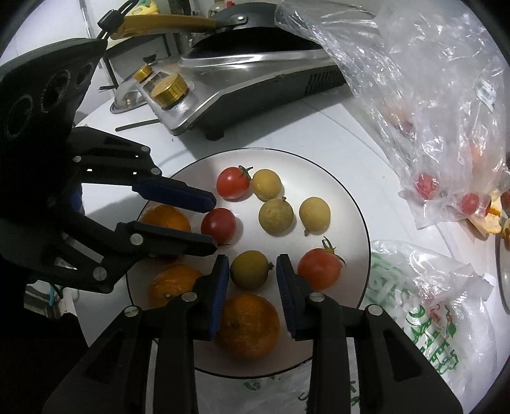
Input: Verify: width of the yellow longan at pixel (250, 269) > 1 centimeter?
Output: yes
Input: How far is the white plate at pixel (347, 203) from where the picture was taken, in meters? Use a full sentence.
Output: Looking through the camera, the white plate at pixel (347, 203) is about 0.132 meters away.
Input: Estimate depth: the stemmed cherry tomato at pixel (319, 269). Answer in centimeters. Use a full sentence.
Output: From the lens, the stemmed cherry tomato at pixel (319, 269) is about 10.9 centimeters away.
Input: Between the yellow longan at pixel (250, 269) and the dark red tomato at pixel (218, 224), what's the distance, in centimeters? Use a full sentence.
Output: Taking depth into account, the yellow longan at pixel (250, 269) and the dark red tomato at pixel (218, 224) are 4.0 centimeters apart.
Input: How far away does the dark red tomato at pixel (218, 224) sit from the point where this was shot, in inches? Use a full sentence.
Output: The estimated depth of the dark red tomato at pixel (218, 224) from the camera is 5.3 inches.
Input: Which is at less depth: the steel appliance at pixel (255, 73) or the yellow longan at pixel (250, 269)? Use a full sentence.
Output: Checking the steel appliance at pixel (255, 73) against the yellow longan at pixel (250, 269), the one with less depth is the yellow longan.
